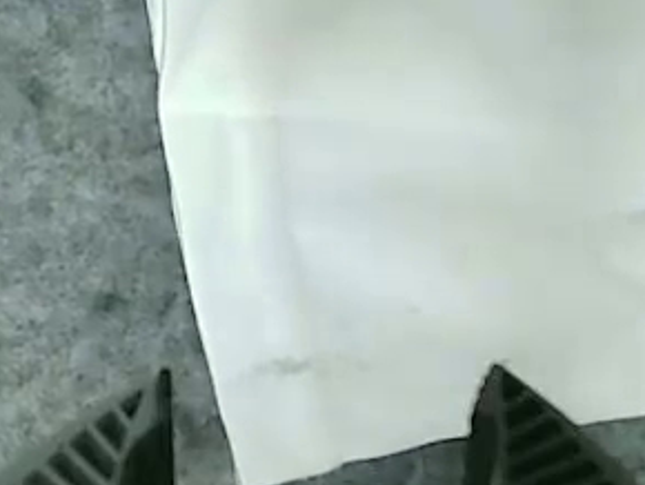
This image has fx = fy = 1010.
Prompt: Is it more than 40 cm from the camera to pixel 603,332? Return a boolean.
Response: false

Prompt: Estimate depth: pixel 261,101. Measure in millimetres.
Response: Around 160 mm.

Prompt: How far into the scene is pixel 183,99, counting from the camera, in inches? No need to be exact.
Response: That's 6 in.

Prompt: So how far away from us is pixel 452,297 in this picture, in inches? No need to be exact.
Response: I'd estimate 7 in.

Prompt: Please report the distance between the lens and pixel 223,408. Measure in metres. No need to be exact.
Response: I'd estimate 0.19 m.

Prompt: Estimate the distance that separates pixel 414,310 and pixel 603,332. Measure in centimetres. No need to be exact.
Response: About 4 cm.

